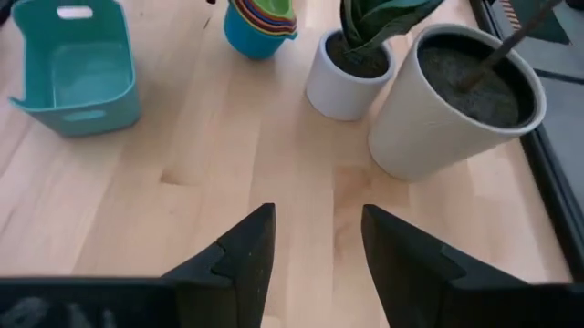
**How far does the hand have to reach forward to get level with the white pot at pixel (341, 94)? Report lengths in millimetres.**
The white pot at pixel (341, 94): 263 mm.

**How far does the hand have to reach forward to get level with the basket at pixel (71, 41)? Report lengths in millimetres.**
The basket at pixel (71, 41): 274 mm.

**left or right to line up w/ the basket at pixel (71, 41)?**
Left, no doubt.

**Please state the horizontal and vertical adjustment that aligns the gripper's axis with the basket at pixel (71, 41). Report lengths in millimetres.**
You'd move 268 mm left and 71 mm up.

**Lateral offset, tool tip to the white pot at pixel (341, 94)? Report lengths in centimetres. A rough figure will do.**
Something like 5 cm right.

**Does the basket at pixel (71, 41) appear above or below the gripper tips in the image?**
In the image, the basket at pixel (71, 41) is above the gripper tips.

